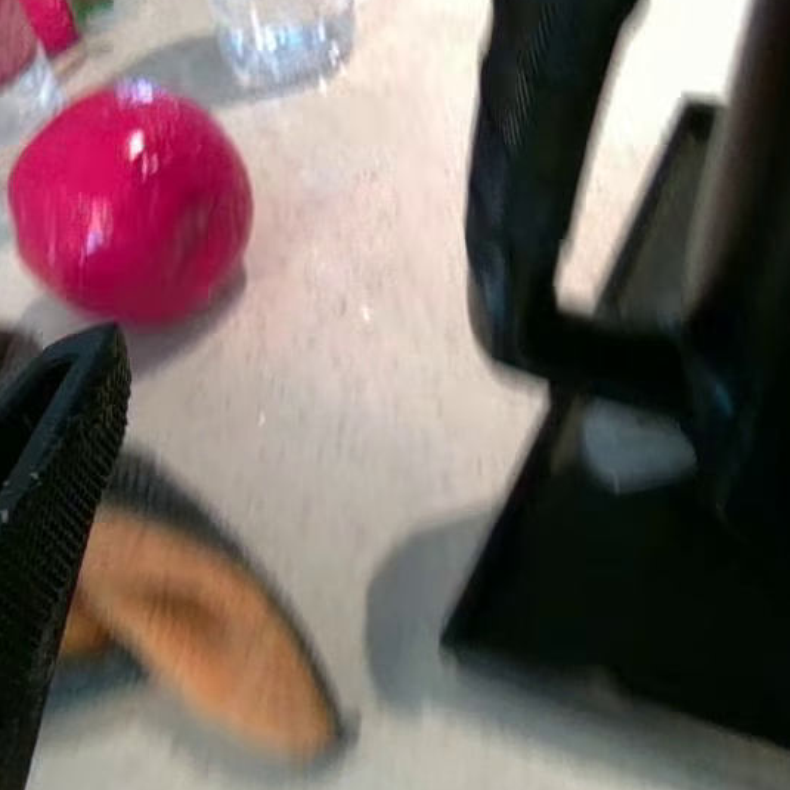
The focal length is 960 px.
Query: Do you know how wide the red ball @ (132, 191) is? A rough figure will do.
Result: 0.08 metres.
